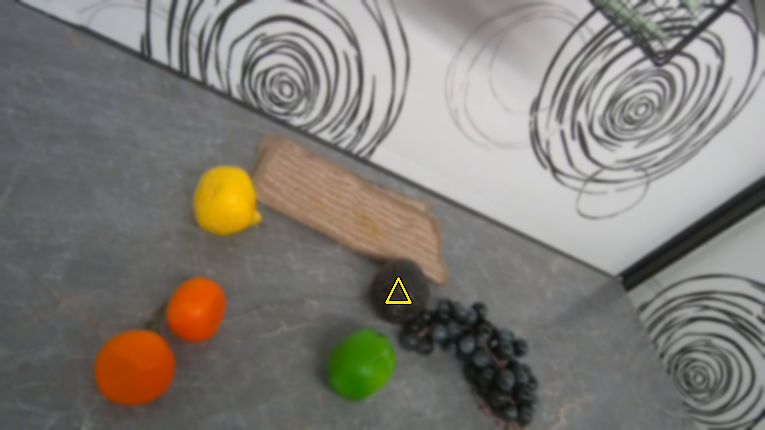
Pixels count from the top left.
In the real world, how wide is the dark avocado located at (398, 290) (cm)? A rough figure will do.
6

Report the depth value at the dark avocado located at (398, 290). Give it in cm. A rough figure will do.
39

